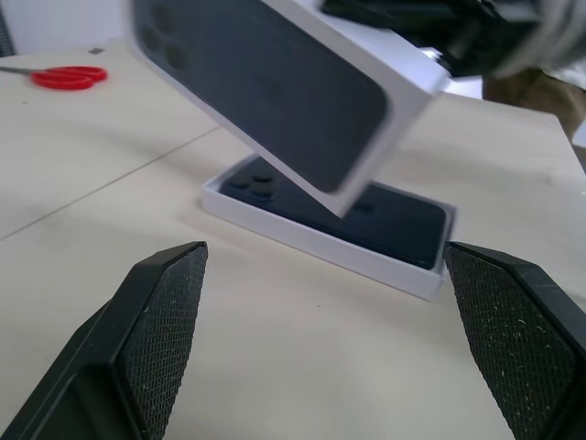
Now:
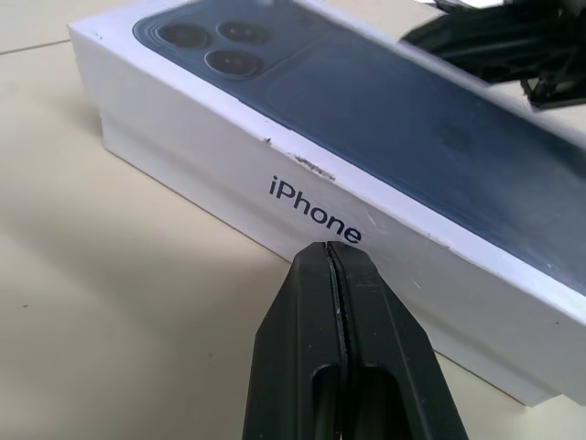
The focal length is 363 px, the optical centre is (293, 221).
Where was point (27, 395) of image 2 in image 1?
[213, 303]
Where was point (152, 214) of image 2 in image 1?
[238, 235]
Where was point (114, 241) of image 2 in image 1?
[226, 248]
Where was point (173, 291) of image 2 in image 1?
[257, 264]
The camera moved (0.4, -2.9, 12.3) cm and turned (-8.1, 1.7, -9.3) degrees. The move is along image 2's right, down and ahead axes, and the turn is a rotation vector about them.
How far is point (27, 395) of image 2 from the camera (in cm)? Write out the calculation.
Same point in image 1: (213, 303)
Lens distortion: too large to triangulate
Depth by eye ≈ 7.7 cm
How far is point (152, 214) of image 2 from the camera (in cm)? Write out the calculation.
Same point in image 1: (238, 235)
Lens distortion: small
Corrected for the turn = (238, 235) rotated by (8.1, -1.7, 9.3) degrees = (229, 174)
Parallax in x = 229 - 152 = 77 px
Pixels from centre = 229 - 293 = -64 px
Depth = (focal length × move right - pixels from centre × move ahead) / parallax = (363 × 0.4 - (-64) × 12.3) / 77 = (145.2 - (-787.2)) / 77 = 932.4 / 77 = 12.1 cm
